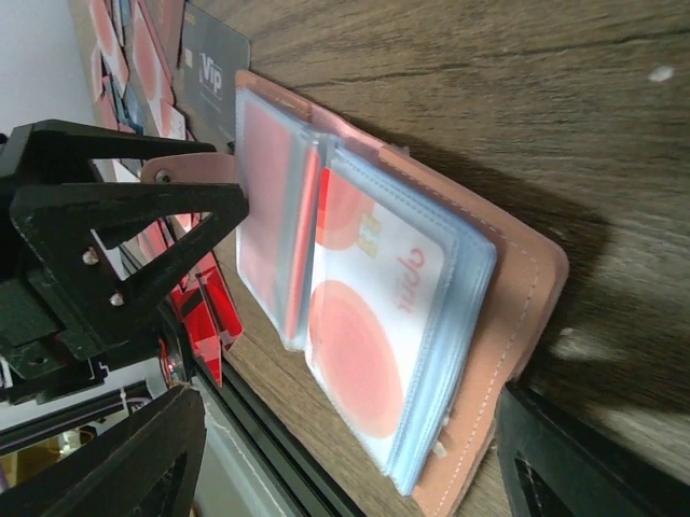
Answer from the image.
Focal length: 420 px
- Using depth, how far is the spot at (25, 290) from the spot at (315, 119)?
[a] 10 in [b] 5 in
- [b]
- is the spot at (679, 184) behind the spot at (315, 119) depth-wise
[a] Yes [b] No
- [b]
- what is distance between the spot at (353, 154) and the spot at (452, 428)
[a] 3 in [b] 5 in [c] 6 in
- [a]
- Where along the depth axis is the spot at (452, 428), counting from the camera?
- 4 in
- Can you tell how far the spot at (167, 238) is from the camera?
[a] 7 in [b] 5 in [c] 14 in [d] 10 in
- [c]
